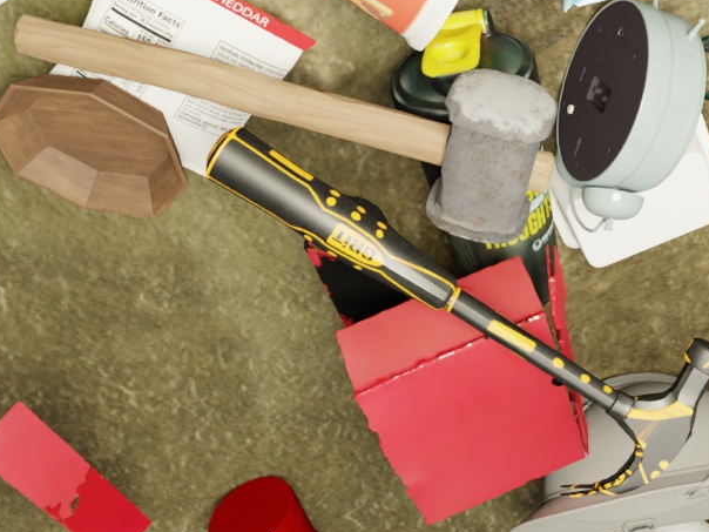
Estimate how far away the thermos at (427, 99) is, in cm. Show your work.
Edges: (453, 13), (547, 305)
Real span across the view ≈ 20.8 cm
Apparent span = √((547 - 453)² + (305 - 13)²) = 307 px
Focal length ≈ 1080 px
Distance = focal length × real span / apparent span = 1080 × 20.8 / 307 = 73.2 cm
